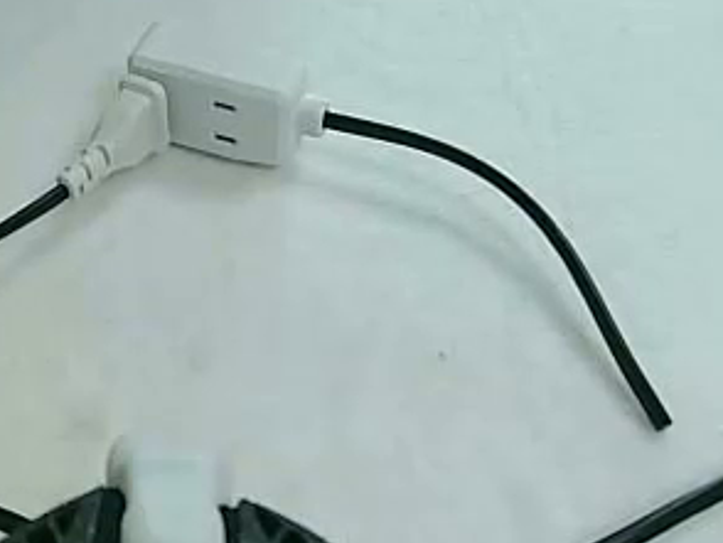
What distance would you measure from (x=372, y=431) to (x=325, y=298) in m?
0.041

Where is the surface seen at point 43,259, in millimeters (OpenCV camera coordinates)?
(-85, -4, 290)

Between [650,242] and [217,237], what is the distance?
11.5cm

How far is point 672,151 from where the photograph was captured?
0.329m

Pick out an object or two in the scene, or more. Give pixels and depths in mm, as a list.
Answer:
- small white plug (163,514): 129 mm
- outlet socket (215,111): 295 mm

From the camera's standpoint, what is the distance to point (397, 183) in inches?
12.39

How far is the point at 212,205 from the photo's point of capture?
1.001 feet

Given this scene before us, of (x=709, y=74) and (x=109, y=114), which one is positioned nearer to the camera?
(x=109, y=114)

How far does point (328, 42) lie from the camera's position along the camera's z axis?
0.351m

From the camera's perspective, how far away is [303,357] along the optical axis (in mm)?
276

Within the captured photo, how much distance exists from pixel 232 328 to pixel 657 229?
117mm

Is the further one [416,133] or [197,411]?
[416,133]

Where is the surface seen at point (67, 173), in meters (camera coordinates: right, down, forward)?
(-0.075, -0.026, 0.281)

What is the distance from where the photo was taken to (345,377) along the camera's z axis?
0.274 m

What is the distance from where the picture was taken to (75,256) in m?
0.291

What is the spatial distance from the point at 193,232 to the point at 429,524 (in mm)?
103

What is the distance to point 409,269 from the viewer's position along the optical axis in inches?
11.65
